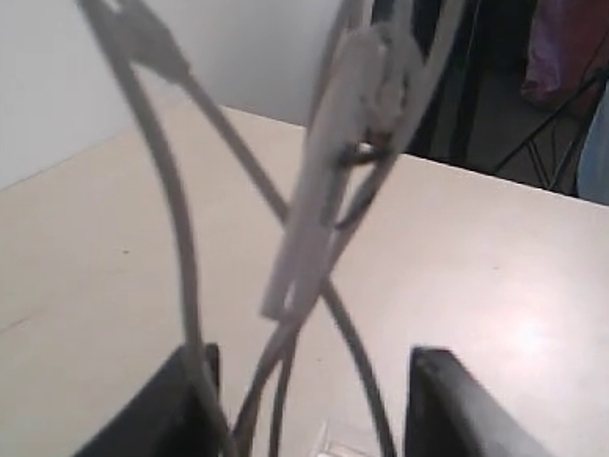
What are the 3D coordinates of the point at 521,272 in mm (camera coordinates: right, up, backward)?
(184, -37, -654)

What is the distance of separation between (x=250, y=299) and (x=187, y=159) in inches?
10.22

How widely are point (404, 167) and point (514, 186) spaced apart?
11.9 centimetres

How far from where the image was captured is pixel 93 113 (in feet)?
2.432

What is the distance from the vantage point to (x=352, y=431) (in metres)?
0.456

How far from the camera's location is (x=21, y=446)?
0.422 m

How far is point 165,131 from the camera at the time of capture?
84.6cm

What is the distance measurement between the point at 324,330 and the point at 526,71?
2.849 m

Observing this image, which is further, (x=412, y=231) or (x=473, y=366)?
(x=412, y=231)

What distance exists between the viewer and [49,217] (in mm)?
649

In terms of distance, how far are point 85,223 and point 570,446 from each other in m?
0.406

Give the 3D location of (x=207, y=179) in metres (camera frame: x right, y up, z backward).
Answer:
(-0.094, 0.047, -0.750)

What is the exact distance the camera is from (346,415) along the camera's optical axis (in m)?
0.468

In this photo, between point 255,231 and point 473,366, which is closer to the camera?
point 473,366

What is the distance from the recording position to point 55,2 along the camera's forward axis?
0.638 metres

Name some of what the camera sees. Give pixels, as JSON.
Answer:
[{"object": "hanging strands", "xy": [288, 372]}]

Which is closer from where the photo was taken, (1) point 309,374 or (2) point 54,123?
(1) point 309,374

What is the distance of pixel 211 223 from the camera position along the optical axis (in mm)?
668
